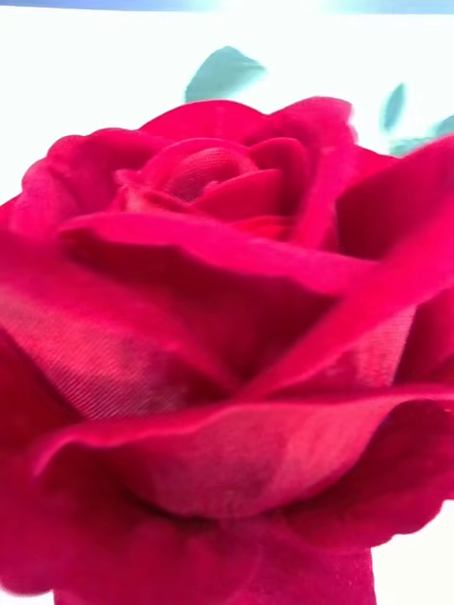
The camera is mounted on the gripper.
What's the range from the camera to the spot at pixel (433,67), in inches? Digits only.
9.9
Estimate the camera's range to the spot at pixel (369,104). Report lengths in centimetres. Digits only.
25.7
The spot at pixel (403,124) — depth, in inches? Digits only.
9.9
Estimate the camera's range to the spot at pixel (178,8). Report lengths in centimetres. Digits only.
29.6
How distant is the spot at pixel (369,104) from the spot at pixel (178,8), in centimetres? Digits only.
17.5
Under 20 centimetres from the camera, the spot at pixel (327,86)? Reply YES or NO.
NO
